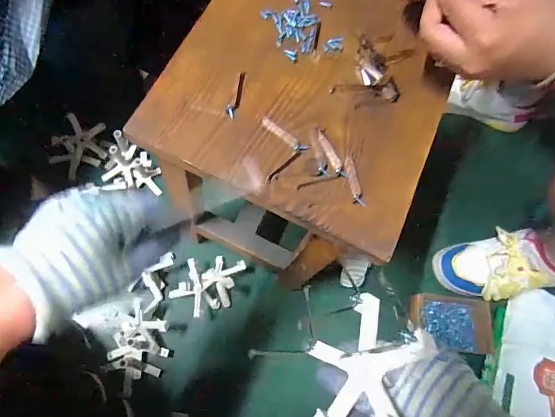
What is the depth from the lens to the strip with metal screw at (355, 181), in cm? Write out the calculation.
Edges: (347, 156), (360, 205)
Physical span parallel to the image plane ≈ 5.2 cm
Apparent span = √((360 − 347)² + (205 − 156)²) = 51 px
Focal length ≈ 380 px
Distance from the camera = focal length × physical span / apparent span = 380 × 5.2 / 51 = 38.7 cm
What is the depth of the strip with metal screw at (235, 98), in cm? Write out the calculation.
Edges: (245, 73), (228, 116)
Physical span parallel to the image plane ≈ 5.0 cm
Apparent span = √((245 − 228)² + (116 − 73)²) = 46 px
Distance from the camera = focal length × physical span / apparent span = 380 × 5.0 / 46 = 41.3 cm
